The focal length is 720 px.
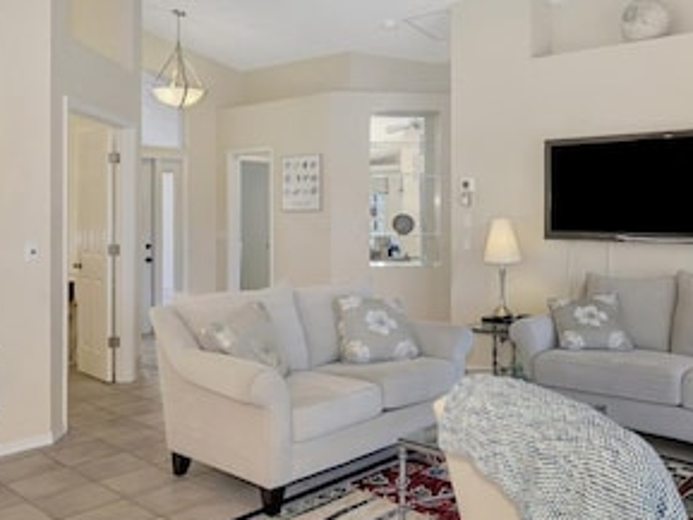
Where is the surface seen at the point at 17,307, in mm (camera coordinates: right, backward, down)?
(-1852, -4298, 253)

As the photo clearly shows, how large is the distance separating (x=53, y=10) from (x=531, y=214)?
3.55 m

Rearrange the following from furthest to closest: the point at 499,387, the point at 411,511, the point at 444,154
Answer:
the point at 444,154, the point at 411,511, the point at 499,387

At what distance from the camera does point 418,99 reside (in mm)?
7438

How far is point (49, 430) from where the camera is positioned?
14.6 feet

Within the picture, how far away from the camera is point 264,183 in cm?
918

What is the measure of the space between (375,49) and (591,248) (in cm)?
340

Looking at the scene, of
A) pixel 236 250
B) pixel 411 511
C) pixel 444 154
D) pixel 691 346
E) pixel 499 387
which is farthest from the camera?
pixel 236 250

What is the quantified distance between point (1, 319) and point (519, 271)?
3564mm

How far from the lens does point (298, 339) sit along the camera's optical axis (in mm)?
4099

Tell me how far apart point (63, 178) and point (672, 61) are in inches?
158

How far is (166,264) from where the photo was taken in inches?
347

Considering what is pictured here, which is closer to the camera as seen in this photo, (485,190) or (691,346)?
(691,346)

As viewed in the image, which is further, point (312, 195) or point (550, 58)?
point (312, 195)

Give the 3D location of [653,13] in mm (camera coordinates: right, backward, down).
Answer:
(2160, -4725, -1737)

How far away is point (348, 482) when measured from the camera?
3704 mm

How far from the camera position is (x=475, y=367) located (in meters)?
6.12

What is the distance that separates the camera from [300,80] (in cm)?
807

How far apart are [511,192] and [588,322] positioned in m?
1.51

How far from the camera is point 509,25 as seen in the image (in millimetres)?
5436

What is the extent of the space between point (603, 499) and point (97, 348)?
5364 millimetres

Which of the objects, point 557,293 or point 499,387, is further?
point 557,293

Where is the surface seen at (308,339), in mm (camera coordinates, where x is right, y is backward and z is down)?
(-201, -4158, 436)
